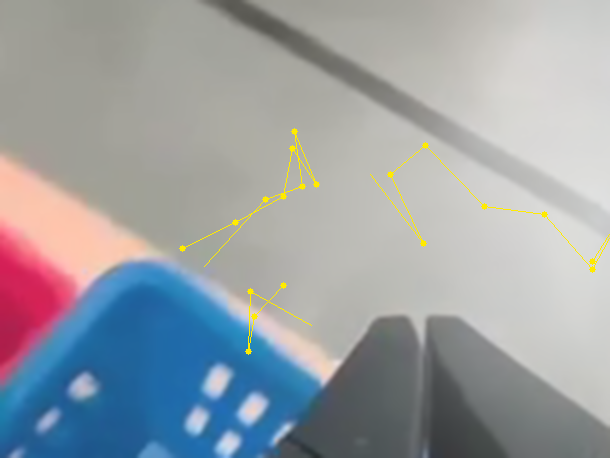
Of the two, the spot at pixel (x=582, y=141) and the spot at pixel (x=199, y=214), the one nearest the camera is the spot at pixel (x=199, y=214).
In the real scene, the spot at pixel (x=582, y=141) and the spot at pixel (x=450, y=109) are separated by 0.31 m, point to point.
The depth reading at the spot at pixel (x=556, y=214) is 1.81 m.
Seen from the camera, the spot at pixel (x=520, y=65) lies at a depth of 2.04 m.
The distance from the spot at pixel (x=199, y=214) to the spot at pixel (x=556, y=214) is 0.71 m.
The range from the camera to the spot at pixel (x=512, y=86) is 1.99 m.
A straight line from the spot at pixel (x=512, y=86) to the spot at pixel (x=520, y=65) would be 0.08 m long.
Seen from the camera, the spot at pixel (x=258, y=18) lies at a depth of 1.84 m.
